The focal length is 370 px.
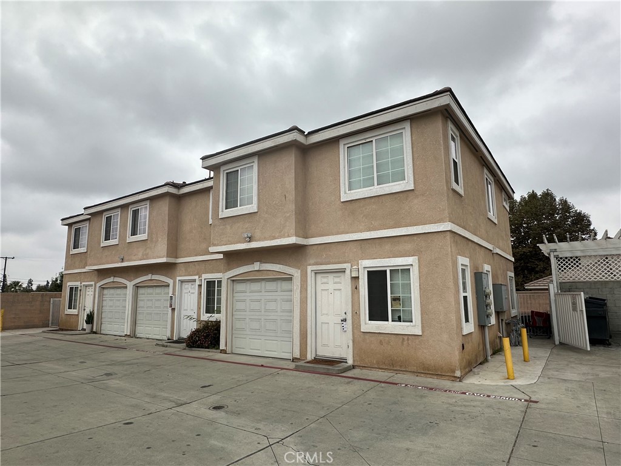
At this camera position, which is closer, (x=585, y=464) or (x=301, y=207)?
(x=585, y=464)

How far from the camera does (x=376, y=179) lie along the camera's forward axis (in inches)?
356

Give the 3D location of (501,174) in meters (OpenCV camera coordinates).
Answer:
(6.98, -2.14, 13.45)

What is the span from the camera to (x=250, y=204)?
10.8 metres

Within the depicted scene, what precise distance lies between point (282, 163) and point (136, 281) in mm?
9905

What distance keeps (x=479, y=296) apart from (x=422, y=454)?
5.79 meters

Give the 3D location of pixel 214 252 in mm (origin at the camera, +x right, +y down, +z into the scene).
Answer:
(-2962, 589, 11352)

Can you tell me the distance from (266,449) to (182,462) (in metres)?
0.98

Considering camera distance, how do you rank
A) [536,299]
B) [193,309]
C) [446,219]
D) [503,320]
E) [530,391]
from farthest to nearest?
[536,299] > [193,309] > [503,320] > [446,219] > [530,391]

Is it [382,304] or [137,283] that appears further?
[137,283]

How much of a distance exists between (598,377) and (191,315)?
40.5 ft

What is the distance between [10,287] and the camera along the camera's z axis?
4919cm

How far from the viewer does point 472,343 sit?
338 inches

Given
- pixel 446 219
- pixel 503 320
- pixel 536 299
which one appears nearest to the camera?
pixel 446 219

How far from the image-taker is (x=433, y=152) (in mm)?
8289

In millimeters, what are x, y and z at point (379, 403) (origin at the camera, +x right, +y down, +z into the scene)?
(1172, 2897, 6273)

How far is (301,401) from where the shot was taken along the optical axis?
21.2 feet

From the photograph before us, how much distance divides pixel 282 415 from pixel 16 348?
12.9 metres

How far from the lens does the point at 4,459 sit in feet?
14.1

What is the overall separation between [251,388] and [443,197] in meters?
5.70

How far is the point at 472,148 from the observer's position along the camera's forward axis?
10609mm

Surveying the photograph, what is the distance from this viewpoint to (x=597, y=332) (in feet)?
38.6

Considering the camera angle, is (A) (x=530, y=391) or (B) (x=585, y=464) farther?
(A) (x=530, y=391)
